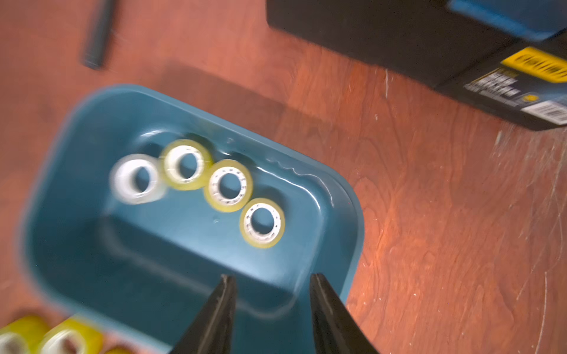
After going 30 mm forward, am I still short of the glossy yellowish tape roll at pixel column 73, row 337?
yes

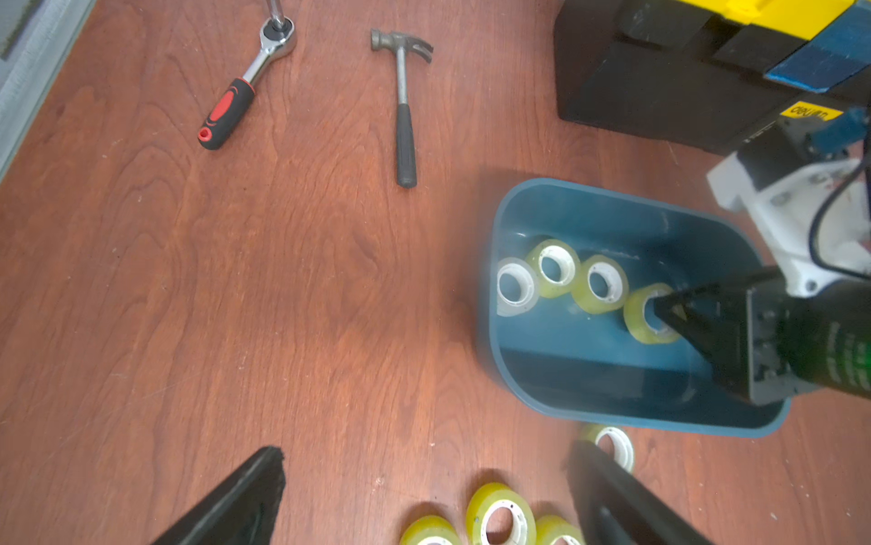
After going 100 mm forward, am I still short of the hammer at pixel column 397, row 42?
yes

